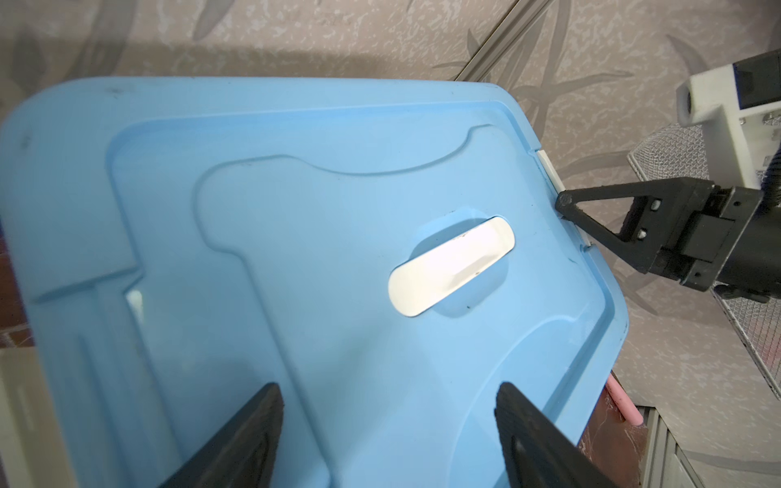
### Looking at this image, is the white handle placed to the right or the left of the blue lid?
right

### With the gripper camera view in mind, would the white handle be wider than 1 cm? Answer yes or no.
yes

